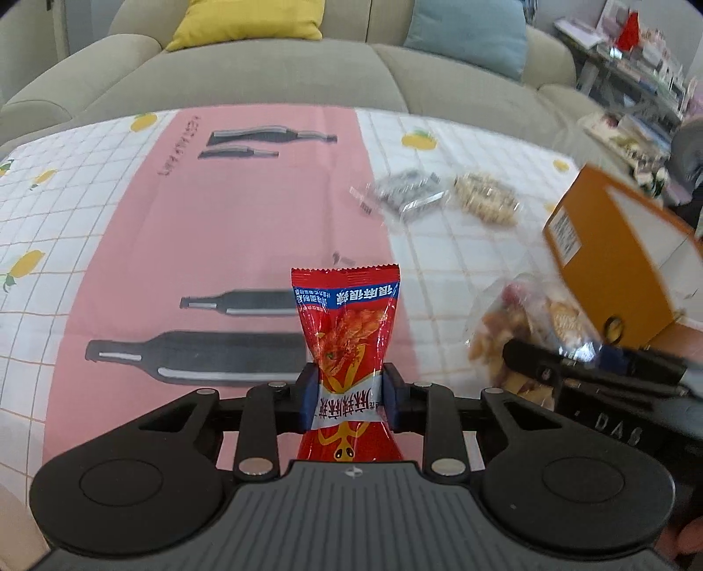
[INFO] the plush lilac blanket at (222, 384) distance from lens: Plush lilac blanket not found
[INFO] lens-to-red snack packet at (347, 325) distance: 153 mm
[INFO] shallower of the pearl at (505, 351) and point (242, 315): Not in this picture
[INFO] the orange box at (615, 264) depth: 236 mm
